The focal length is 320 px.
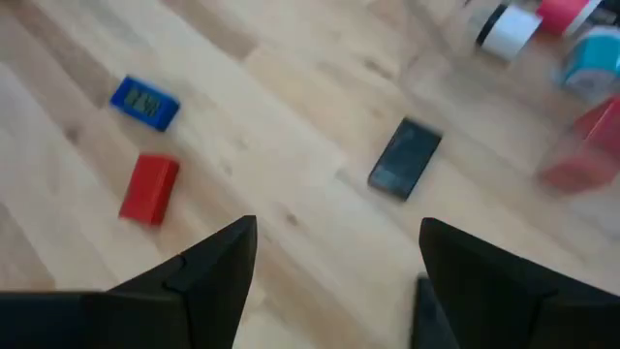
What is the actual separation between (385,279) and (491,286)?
0.185 meters

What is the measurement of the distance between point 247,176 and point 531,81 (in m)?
0.261

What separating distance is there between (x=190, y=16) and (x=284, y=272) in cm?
29.2

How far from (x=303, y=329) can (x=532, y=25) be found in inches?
11.74

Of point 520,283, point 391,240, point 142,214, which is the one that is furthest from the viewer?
point 142,214

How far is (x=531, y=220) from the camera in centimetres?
24.0

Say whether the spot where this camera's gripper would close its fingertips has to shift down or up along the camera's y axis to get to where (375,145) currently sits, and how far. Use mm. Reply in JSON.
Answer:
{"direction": "up", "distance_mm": 45}

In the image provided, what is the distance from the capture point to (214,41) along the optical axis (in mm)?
332

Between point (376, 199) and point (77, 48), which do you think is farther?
point (77, 48)

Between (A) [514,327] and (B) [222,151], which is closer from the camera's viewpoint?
(A) [514,327]

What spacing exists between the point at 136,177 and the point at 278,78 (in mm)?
162

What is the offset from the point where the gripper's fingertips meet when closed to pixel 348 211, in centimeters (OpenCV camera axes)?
(2.2, 1.1, 15.4)

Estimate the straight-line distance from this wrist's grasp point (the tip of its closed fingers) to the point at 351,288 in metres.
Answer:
0.156

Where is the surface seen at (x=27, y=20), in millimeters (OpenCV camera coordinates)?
(-345, -191, 383)

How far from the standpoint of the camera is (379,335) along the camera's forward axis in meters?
0.236

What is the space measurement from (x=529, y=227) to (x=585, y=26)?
185mm

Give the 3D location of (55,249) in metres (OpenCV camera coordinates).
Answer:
(-0.241, 0.069, 0.296)

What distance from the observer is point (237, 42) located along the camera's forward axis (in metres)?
0.327

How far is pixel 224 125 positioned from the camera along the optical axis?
0.303m

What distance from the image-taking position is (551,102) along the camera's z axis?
10.27 inches

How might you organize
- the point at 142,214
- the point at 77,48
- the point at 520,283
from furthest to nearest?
1. the point at 77,48
2. the point at 142,214
3. the point at 520,283

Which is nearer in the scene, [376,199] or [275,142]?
[376,199]

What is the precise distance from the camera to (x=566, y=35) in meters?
0.265

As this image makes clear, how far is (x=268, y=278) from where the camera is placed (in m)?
0.259

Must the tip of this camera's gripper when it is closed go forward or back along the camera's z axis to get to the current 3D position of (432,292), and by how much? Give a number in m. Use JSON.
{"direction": "forward", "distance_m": 0.114}

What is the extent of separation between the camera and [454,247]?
0.084 m

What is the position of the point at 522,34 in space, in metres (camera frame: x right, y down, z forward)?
(0.168, -0.112, 0.246)
